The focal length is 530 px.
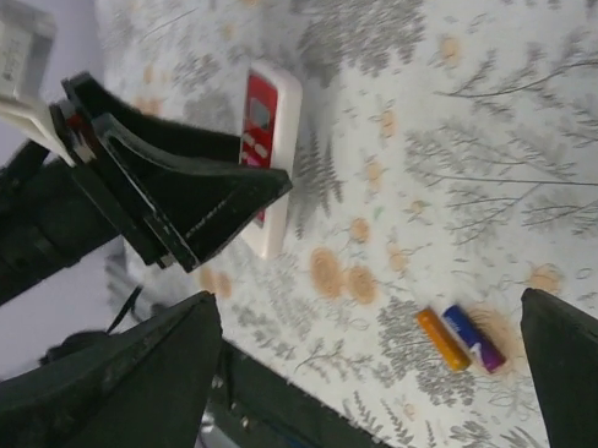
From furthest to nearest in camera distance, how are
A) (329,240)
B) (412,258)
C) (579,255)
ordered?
(329,240) > (412,258) > (579,255)

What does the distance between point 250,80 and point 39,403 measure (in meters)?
0.309

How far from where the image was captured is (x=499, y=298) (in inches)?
10.85

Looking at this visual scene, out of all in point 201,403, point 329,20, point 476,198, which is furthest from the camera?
point 329,20

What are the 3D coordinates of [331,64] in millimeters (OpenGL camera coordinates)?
(23, 108, -359)

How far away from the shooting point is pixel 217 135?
1.226 ft

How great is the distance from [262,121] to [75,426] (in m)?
0.289

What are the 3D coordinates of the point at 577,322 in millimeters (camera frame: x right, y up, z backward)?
(58, -21, -104)

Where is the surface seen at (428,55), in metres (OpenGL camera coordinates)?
(0.073, 0.094, -0.291)

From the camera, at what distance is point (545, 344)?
0.392 feet

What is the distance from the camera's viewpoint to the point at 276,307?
472mm

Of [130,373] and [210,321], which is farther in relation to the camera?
[210,321]

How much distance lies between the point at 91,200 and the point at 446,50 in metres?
0.209

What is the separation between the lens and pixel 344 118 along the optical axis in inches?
14.07

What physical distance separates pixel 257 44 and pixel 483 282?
263 mm

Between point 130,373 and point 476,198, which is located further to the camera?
point 476,198

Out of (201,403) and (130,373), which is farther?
(201,403)

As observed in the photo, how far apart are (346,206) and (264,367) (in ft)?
0.705

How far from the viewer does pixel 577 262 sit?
235mm

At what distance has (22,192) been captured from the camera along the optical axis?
12.25 inches

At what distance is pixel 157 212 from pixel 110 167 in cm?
3.5

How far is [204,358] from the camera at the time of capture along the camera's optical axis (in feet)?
0.448

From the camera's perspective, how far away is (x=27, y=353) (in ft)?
2.784
